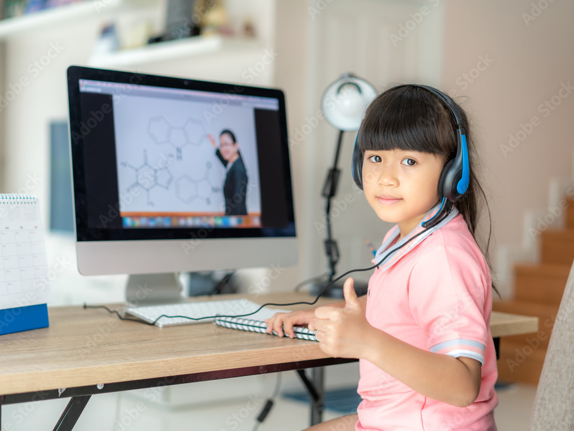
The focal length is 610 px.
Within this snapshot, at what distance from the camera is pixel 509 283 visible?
394 centimetres

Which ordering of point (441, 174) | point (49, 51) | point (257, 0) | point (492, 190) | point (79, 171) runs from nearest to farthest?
point (441, 174) → point (79, 171) → point (257, 0) → point (492, 190) → point (49, 51)

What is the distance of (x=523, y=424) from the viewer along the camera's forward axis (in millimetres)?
2667

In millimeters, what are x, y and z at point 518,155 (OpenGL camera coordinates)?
(1468, 381, -3924)

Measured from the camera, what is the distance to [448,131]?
0.98 m

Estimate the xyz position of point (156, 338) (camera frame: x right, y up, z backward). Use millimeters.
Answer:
(-219, -207, -1027)

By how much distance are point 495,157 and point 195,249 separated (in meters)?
2.83

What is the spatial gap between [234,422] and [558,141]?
301cm

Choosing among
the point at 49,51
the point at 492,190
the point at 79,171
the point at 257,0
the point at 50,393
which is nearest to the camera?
the point at 50,393

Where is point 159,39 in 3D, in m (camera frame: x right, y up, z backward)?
(-0.71, 0.99, -3.43)

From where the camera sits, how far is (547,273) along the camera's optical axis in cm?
371

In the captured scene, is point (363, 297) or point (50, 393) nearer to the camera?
point (50, 393)

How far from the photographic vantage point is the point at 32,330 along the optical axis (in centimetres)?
107

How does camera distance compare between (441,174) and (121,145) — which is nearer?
(441,174)

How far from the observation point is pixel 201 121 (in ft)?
4.64

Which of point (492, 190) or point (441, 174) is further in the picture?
point (492, 190)

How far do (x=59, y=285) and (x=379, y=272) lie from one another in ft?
11.5

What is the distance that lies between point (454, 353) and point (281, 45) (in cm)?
231

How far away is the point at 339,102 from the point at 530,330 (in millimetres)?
796

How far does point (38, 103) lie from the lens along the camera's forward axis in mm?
4704

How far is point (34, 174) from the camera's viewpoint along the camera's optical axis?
4758 millimetres

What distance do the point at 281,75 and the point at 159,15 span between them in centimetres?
125

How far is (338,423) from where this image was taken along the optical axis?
1120 mm
